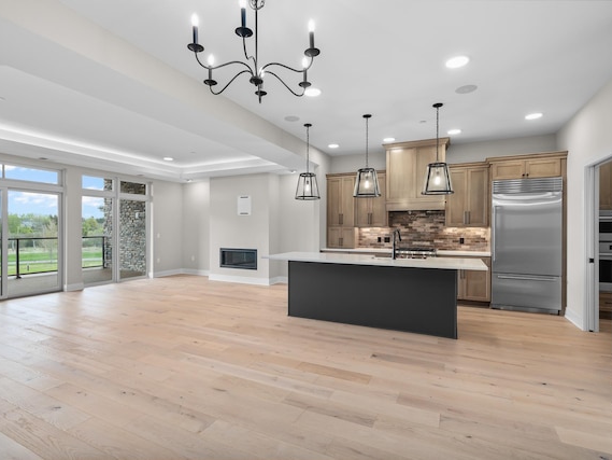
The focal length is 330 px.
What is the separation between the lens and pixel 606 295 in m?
4.59

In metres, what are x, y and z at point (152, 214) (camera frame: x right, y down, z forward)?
(-3.98, -0.39, 8.44)

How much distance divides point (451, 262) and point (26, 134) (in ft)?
22.2

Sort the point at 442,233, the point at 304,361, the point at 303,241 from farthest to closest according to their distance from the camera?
the point at 303,241 > the point at 442,233 > the point at 304,361

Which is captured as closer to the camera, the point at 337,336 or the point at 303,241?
the point at 337,336

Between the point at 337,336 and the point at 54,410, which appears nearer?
the point at 54,410

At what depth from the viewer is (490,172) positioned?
5440mm

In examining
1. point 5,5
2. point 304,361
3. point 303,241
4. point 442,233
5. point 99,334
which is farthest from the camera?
point 303,241

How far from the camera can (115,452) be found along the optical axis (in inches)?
73.5

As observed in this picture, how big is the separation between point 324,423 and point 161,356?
191 centimetres

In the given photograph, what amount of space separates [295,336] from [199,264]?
5928 millimetres

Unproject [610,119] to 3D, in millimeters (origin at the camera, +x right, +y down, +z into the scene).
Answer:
(3201, -1165, 3519)

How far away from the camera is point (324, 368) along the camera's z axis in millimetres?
3025

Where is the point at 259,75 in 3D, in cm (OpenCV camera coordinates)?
(-31, -103, 220)

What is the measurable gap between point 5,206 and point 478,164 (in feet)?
27.3

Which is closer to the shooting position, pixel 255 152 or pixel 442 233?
pixel 255 152

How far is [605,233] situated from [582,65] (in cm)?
242

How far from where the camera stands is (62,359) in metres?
3.15

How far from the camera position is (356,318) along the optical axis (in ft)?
14.4

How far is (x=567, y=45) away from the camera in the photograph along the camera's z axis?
9.38ft

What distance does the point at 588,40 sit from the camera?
2777 mm

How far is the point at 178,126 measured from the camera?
3999mm

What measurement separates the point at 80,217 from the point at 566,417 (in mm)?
8050
